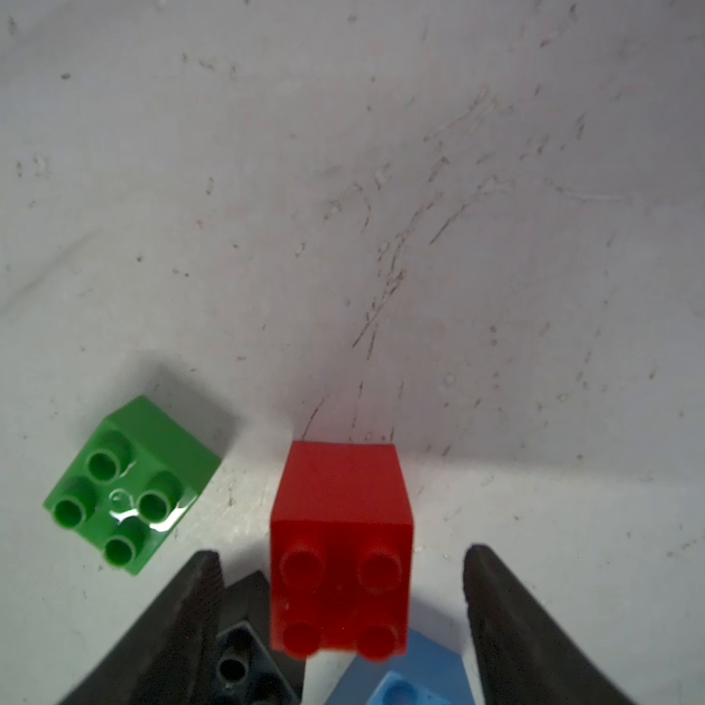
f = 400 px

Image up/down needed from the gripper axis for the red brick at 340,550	up
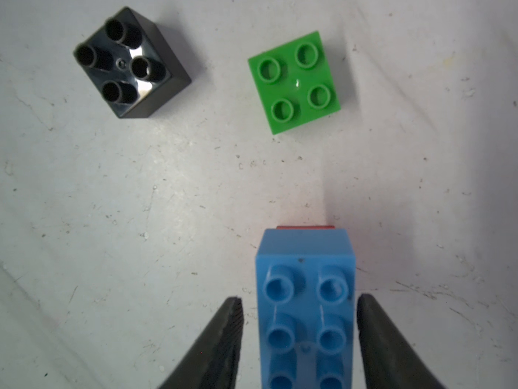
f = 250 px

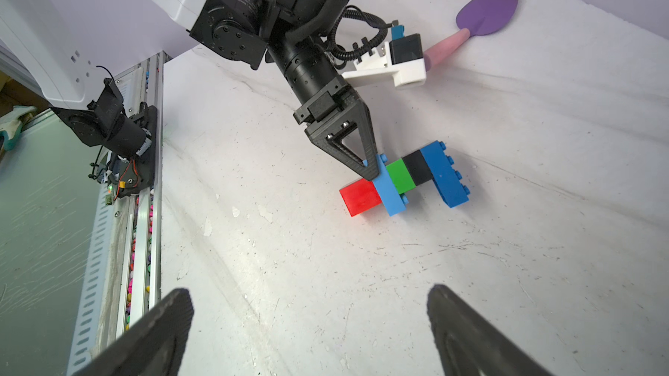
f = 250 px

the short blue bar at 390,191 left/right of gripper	right
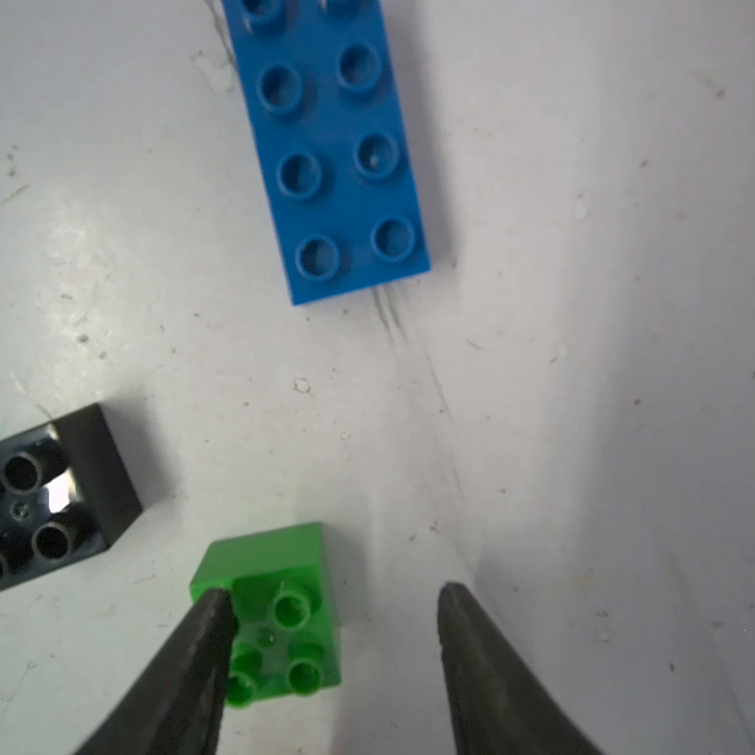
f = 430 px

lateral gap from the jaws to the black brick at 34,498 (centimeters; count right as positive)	-7.0
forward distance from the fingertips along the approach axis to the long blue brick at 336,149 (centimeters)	3.8
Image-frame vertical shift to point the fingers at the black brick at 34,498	up
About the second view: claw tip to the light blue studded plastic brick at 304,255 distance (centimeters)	2.7
